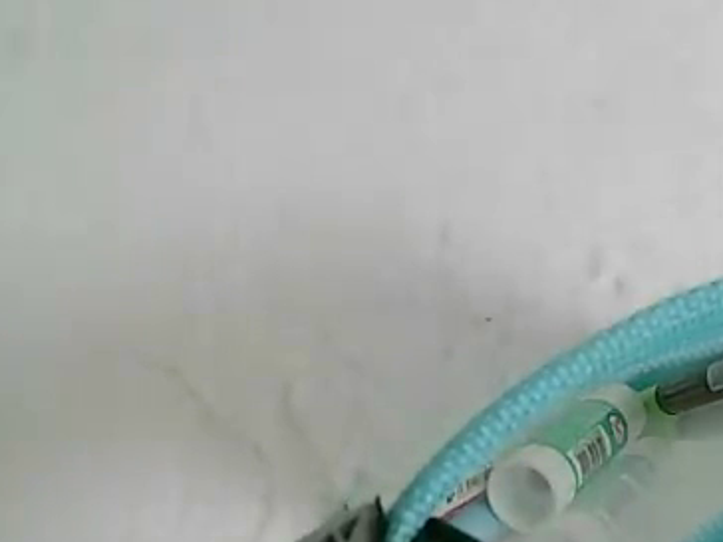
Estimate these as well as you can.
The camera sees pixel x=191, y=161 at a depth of 0.359 meters.
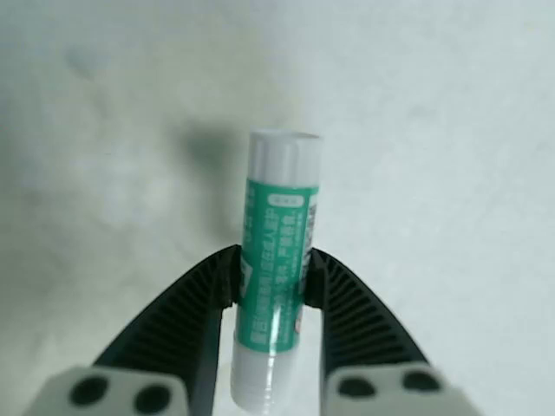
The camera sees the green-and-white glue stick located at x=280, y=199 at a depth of 0.118 meters.
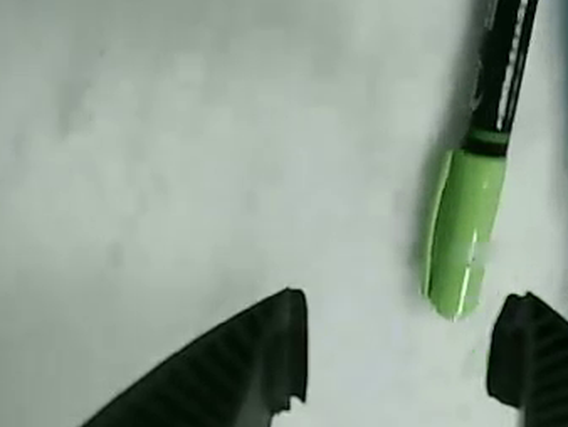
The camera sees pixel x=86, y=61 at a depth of 0.184 meters.
